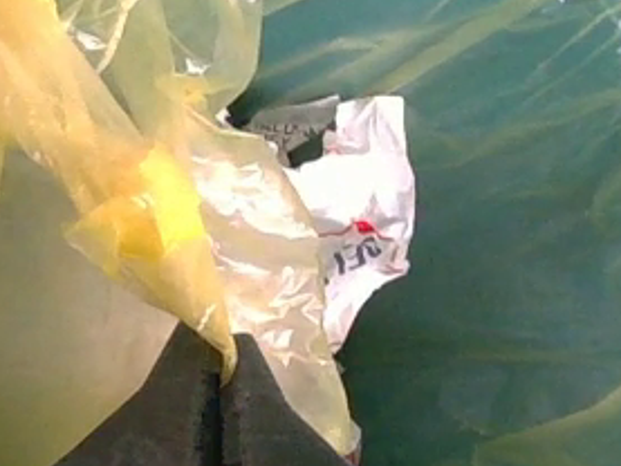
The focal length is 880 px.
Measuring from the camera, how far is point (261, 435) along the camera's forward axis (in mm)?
96

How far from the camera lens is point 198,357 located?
4.92 inches

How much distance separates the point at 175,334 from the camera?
13.5cm

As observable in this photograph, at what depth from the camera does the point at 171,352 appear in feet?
0.415

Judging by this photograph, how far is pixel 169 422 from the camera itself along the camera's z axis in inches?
3.90
